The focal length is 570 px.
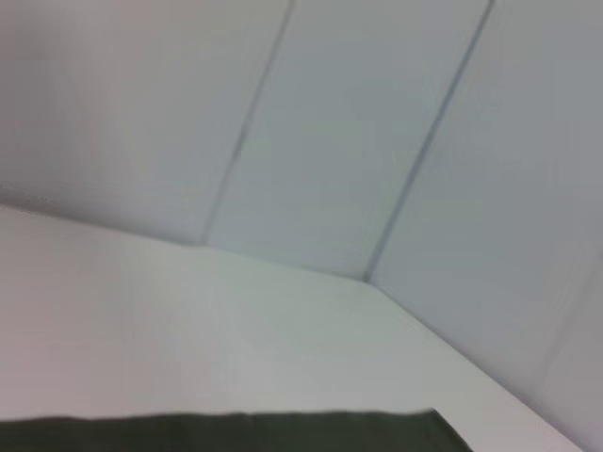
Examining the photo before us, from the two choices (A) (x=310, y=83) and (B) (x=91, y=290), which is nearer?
(B) (x=91, y=290)

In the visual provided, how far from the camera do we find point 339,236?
110.3 centimetres

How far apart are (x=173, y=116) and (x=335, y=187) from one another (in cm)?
34.1

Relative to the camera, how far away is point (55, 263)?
66.0 cm

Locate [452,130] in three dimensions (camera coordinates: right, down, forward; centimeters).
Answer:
(29.8, -18.9, 109.3)

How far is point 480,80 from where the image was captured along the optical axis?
106.5 centimetres

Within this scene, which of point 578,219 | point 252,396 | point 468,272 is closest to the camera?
point 252,396

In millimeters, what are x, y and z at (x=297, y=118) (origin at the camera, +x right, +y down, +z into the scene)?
(3, -185, 948)

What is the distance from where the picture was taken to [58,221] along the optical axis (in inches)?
30.86

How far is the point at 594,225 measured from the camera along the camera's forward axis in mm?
863

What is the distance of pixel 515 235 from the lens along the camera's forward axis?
958mm

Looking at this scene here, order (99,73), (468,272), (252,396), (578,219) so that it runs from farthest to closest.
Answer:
1. (468,272)
2. (578,219)
3. (99,73)
4. (252,396)

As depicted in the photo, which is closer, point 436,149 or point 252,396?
point 252,396

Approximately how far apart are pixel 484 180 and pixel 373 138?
210 millimetres

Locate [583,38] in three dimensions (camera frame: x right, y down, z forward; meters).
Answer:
(0.463, -0.309, 0.931)

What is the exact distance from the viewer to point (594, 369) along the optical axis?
0.822 m

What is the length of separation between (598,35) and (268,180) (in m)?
0.572

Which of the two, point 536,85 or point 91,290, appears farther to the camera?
point 536,85

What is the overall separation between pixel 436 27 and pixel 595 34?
10.10 inches

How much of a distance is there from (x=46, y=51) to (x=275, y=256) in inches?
19.43

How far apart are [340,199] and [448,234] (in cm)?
20.8

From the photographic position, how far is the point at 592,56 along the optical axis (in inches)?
36.02

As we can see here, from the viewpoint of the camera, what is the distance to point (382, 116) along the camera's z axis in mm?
1044
